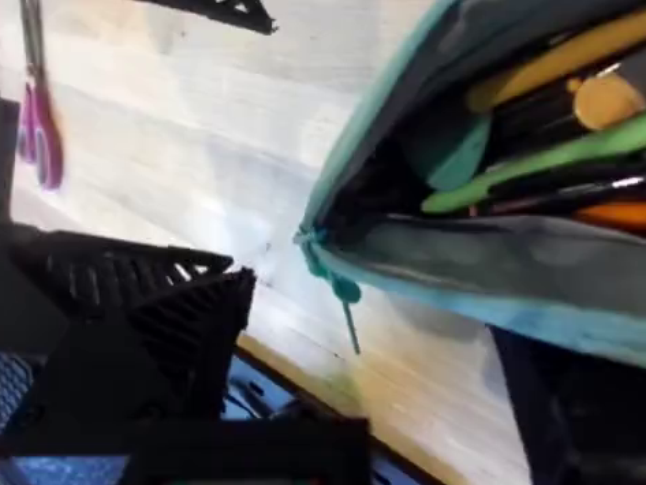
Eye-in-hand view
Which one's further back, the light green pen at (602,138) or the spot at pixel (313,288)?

spot at pixel (313,288)

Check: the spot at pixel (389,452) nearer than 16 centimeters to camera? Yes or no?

No.

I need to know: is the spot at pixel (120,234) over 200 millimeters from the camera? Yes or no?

Yes.

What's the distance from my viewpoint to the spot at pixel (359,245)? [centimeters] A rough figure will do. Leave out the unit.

18

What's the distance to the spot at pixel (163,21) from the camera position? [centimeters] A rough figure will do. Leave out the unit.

37

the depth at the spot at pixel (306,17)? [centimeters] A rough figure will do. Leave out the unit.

28

